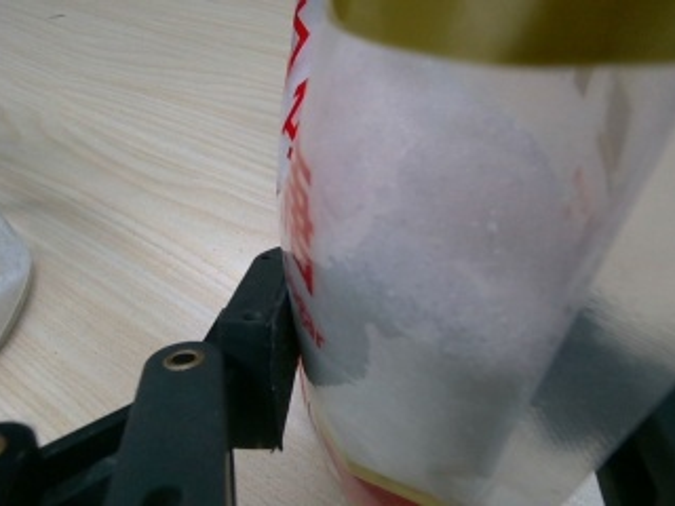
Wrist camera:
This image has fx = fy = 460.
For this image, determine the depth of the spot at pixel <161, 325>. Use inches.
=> about 7.2 inches
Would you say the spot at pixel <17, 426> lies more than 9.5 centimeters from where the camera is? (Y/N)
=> N
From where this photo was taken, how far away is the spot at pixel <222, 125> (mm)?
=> about 287 millimeters
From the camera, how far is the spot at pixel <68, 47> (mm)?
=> about 388 millimeters
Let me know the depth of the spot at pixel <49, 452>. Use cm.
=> about 6.3 centimeters
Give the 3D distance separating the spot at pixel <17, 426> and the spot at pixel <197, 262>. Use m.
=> about 0.147 meters
